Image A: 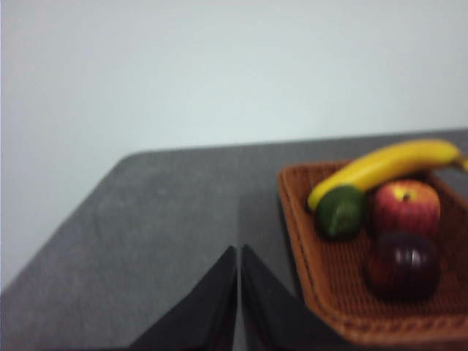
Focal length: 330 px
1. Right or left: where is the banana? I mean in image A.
Right
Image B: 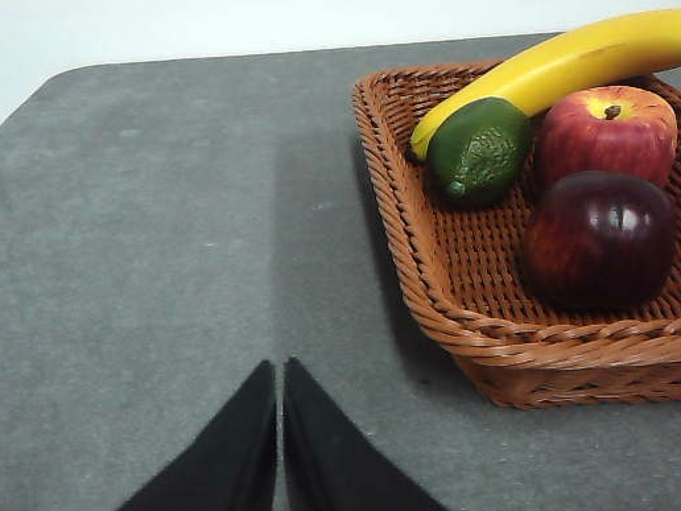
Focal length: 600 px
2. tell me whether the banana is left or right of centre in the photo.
Right
